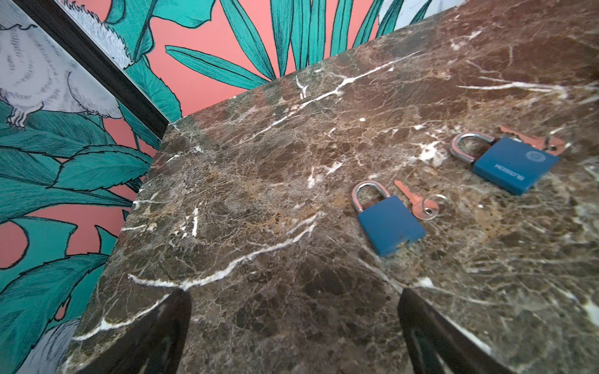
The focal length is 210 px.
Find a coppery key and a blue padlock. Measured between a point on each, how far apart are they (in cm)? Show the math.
Coppery key: pixel (415, 198), depth: about 17.9 cm
Blue padlock: pixel (390, 223), depth: about 16.4 cm
Gap in the image plane: about 3.3 cm
Depth gap = 17.9 - 16.4 = 1.5 cm
Straight-line distance = sqrt(gap in the image plane^2 + depth gap^2) = sqrt(3.3^2 + 1.5^2) = 3.6 cm
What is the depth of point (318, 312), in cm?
15.9
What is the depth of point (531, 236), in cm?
14.1
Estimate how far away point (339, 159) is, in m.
0.23
